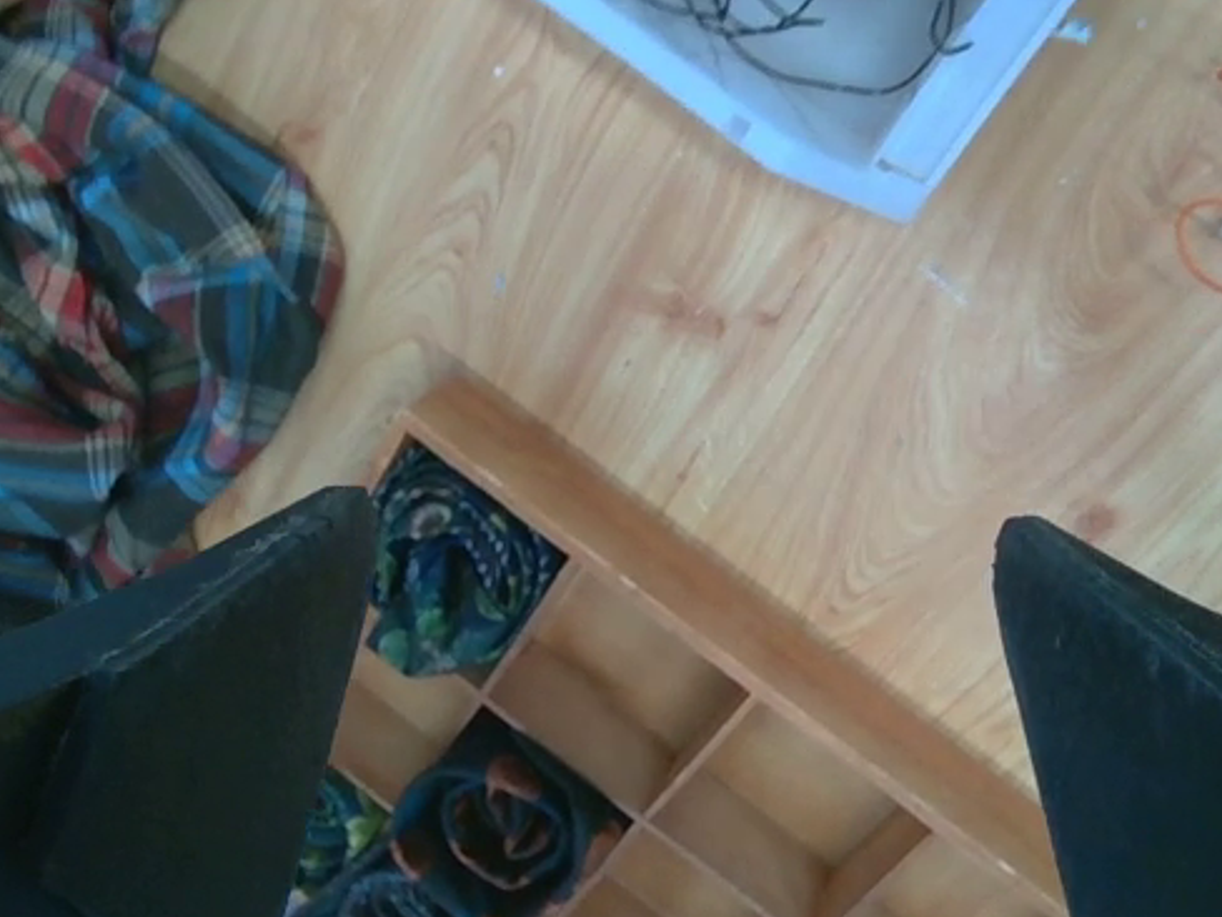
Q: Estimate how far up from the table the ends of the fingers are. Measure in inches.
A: 10.2
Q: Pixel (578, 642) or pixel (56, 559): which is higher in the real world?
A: pixel (56, 559)
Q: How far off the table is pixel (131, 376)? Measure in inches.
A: 1.0
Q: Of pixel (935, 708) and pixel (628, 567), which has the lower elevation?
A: pixel (935, 708)
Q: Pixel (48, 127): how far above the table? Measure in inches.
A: 1.9
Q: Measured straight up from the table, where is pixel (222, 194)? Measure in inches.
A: 1.6
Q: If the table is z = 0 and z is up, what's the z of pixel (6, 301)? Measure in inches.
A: 1.7
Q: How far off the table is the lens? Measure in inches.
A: 15.4
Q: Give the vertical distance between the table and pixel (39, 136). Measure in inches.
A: 1.9
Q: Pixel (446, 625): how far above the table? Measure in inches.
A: 2.7
